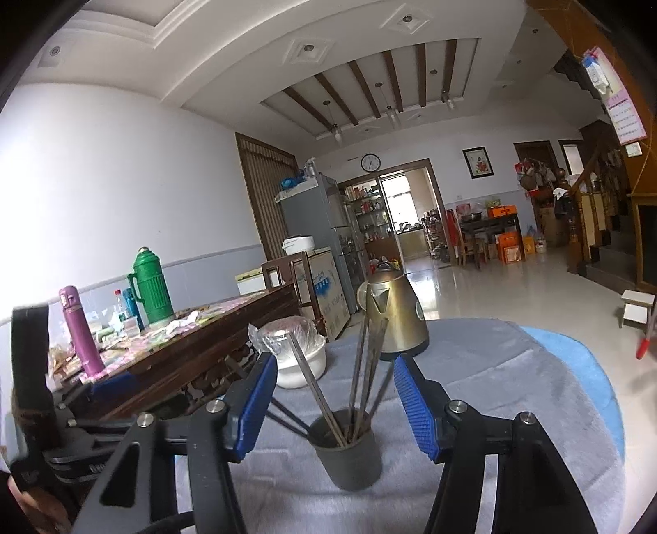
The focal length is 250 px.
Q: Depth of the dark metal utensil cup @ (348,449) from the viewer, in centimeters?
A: 23.7
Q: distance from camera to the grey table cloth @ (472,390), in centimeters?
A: 38.0
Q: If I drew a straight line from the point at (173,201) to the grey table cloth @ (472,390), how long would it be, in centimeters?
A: 211.9
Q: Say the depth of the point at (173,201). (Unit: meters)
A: 1.608
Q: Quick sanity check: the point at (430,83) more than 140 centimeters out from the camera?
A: Yes
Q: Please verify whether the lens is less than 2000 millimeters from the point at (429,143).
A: No
